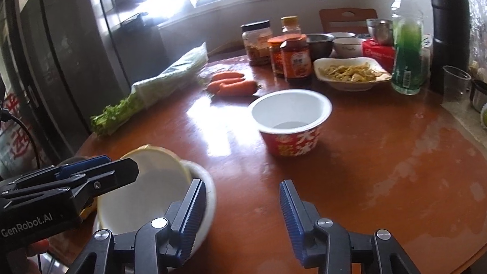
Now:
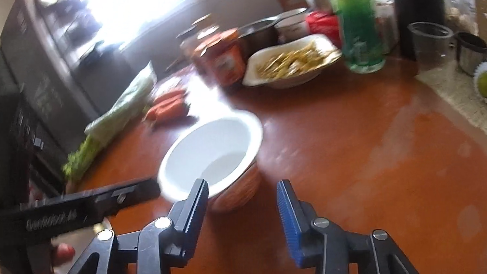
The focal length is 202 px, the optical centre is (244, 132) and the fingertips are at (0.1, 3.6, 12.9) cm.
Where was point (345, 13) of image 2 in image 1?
[401, 47]
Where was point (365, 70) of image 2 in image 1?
[405, 92]
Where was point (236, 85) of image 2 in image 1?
[301, 79]
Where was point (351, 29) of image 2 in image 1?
[404, 60]
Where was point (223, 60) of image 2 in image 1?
[299, 56]
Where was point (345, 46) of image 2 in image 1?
[395, 71]
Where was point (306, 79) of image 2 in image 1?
[362, 89]
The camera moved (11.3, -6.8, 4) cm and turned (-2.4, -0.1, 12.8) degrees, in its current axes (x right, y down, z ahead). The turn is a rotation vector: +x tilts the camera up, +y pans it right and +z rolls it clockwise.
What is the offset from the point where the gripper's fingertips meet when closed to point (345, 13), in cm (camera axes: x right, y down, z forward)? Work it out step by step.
Match in image 1: (401, 47)
Lens distortion: too large to triangulate
Depth by eye ≈ 21.6 cm
Right of the camera ≈ 13.9 cm
Down from the camera ≈ -16.3 cm
Offset = (right, down, depth) − fingertips = (13.9, -16.3, 21.6) − (0.1, 3.6, 12.9) = (13.8, -19.9, 8.7) cm
Between the fingers? no
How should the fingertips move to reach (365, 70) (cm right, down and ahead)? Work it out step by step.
Match in image 1: (405, 92)
Lens distortion: too large to triangulate
Depth by eye ≈ 25.4 cm
Right of the camera ≈ 18.2 cm
Down from the camera ≈ -9.3 cm
Offset = (right, down, depth) − fingertips = (18.2, -9.3, 25.4) − (0.1, 3.6, 12.9) = (18.1, -12.9, 12.5) cm
Between the fingers? no
